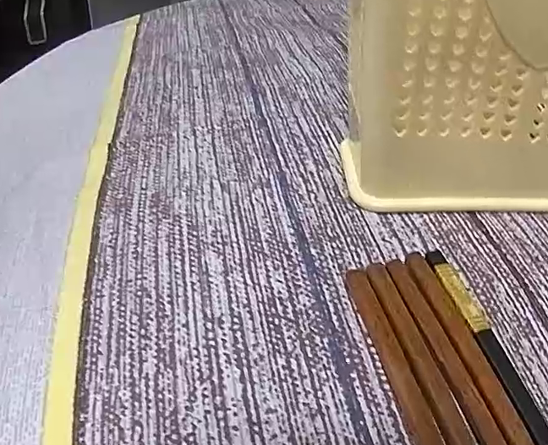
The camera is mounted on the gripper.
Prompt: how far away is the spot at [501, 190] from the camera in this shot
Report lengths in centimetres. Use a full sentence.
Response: From the lens, the spot at [501, 190] is about 20.8cm away.

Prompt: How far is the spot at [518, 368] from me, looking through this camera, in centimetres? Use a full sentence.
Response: The spot at [518, 368] has a depth from the camera of 14.6cm.

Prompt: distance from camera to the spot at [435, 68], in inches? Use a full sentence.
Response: The spot at [435, 68] appears at a camera distance of 6.9in.

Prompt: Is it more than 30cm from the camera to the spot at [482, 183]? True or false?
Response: False.

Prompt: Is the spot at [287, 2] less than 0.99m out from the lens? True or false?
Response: True.

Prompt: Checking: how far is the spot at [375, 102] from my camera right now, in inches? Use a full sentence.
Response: The spot at [375, 102] has a depth from the camera of 7.4in.

